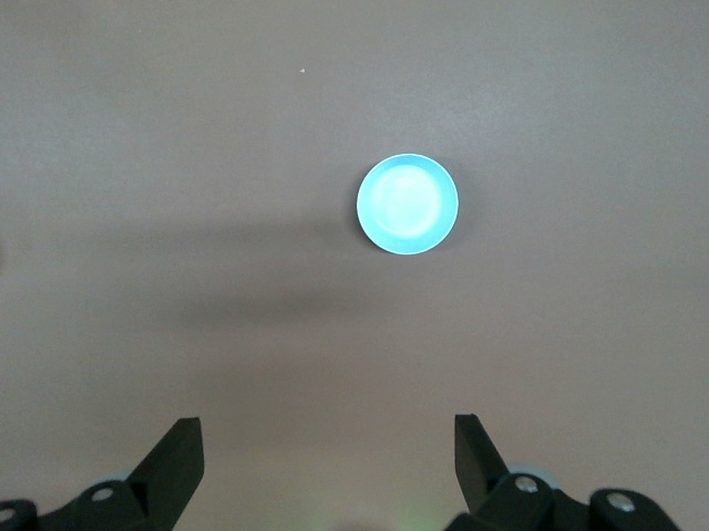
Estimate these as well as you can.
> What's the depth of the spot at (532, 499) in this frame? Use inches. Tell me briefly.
The distance from the camera to the spot at (532, 499) is 4 inches.
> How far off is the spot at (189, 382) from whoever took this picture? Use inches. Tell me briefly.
The range from the camera to the spot at (189, 382) is 24 inches.
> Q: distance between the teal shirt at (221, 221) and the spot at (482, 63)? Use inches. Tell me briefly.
I don't see any teal shirt in this image.
